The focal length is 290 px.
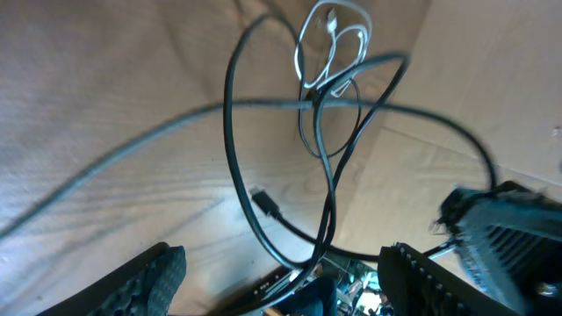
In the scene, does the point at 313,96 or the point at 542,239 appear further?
the point at 313,96

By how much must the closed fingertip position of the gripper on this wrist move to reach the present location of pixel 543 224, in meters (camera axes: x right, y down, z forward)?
(0.120, -0.004, 0.034)

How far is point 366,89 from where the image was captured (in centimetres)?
59.7

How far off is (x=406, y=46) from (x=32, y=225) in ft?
2.59

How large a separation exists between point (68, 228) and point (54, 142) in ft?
0.21

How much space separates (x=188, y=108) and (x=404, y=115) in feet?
2.33

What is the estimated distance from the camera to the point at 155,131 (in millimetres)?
220

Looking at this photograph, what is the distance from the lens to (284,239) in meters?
0.54

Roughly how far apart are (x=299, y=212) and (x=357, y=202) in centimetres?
39.1

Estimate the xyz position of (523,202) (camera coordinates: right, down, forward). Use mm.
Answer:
(118, 21, 139)

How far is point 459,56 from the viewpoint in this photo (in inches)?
28.75

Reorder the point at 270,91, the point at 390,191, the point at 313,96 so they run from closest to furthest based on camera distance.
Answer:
the point at 270,91, the point at 313,96, the point at 390,191

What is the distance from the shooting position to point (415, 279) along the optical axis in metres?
0.08

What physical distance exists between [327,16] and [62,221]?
1.132 ft

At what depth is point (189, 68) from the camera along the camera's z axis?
0.730 ft

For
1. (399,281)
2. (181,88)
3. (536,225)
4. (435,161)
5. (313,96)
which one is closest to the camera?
(399,281)

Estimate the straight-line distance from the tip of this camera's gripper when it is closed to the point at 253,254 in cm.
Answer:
38.1

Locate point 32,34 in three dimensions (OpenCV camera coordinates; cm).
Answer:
(-12.4, -6.2, 14.1)

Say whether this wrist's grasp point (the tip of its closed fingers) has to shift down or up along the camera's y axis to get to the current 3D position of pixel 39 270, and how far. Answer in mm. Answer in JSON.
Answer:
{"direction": "down", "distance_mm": 41}

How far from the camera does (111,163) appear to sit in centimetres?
20.0

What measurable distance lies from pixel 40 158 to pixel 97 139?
3.2cm

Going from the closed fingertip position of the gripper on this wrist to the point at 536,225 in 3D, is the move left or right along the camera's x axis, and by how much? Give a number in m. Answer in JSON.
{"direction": "right", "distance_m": 0.118}

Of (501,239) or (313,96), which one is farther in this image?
(313,96)

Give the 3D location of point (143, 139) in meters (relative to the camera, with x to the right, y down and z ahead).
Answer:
(-0.105, -0.015, 0.214)

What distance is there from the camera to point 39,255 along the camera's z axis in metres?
0.18

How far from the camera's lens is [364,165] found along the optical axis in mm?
859

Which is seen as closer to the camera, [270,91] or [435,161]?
[270,91]
